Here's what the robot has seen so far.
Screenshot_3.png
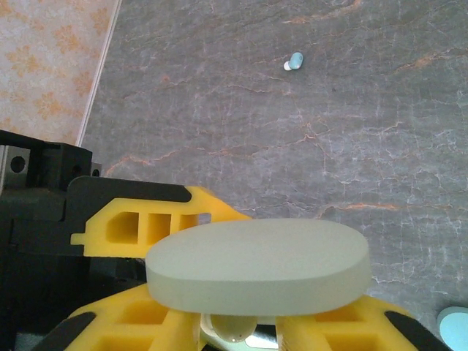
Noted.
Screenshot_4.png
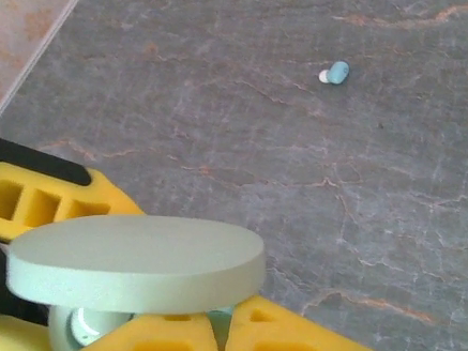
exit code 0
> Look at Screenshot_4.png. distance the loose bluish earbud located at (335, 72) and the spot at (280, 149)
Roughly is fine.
87 millimeters
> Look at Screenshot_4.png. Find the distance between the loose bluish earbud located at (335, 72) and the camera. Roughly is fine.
383 millimeters
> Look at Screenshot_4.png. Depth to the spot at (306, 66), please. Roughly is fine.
410 millimeters
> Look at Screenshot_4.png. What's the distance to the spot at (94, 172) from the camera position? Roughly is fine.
126 millimeters
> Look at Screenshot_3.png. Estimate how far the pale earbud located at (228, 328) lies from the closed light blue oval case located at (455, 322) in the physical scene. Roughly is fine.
302 millimeters
